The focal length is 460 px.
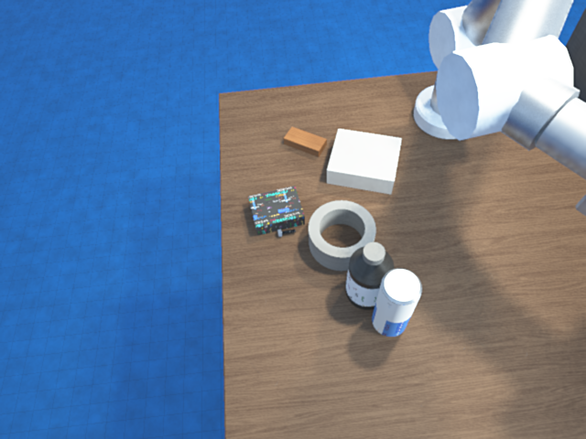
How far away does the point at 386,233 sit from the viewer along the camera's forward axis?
0.81 metres

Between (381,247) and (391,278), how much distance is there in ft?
0.16

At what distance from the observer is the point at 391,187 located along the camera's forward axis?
83.6 centimetres

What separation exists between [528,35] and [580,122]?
113mm

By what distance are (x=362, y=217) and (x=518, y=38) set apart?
1.175 ft

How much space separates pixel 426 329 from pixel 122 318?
1.18m

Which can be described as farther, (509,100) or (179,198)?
(179,198)

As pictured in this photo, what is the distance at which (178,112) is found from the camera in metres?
2.12

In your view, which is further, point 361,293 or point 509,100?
point 361,293

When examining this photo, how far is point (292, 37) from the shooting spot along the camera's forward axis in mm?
2376

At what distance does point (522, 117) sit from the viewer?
0.48 metres

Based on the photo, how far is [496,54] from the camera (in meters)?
0.49

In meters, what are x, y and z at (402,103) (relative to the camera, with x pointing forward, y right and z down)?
(0.981, 0.232, -0.246)

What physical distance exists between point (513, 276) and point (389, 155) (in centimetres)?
29.6

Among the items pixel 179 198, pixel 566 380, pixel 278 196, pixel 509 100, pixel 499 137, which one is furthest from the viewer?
pixel 179 198

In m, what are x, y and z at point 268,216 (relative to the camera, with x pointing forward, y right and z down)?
(0.806, -0.042, -0.006)

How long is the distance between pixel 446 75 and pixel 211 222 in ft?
4.43

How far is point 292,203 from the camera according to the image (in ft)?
2.69

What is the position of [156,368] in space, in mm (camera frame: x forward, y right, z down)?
(1482, -439, 477)

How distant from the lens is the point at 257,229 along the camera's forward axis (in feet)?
2.63

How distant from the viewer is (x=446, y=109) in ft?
1.81

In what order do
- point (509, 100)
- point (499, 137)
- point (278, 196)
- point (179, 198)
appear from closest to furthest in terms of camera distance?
point (509, 100) < point (278, 196) < point (499, 137) < point (179, 198)

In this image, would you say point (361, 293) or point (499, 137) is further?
point (499, 137)
